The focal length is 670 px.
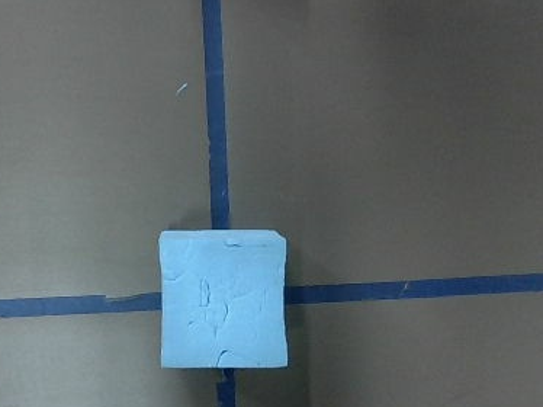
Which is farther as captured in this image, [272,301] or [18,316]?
[18,316]

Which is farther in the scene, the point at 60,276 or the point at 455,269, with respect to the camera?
the point at 455,269

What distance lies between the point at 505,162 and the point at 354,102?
0.291 ft

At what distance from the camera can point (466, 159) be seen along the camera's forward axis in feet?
1.234

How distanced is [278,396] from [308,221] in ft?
0.321

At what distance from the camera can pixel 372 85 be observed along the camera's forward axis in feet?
1.210

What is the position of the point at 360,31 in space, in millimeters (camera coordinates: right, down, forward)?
(47, -91, 367)

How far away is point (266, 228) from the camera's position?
0.366 m

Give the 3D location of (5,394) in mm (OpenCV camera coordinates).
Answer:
(-145, 104, 352)

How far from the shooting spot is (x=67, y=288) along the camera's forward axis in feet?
1.163

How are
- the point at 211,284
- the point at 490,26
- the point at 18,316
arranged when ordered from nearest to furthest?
the point at 211,284 → the point at 18,316 → the point at 490,26

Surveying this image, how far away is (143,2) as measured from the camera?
13.90 inches

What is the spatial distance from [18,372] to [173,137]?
0.153 m

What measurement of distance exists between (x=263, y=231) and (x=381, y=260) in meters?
0.067

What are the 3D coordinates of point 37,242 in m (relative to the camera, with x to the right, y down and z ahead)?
(-0.126, 0.021, 0.352)

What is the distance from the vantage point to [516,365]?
15.12 inches

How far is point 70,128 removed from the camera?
0.352 metres

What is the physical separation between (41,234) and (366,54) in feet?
0.651

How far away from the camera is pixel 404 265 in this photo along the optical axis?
0.375m

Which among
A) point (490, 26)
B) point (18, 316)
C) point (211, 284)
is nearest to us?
point (211, 284)

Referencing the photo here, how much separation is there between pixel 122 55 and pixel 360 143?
13.5 centimetres

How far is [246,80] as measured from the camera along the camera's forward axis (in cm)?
36.1

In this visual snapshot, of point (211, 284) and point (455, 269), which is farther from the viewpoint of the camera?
point (455, 269)
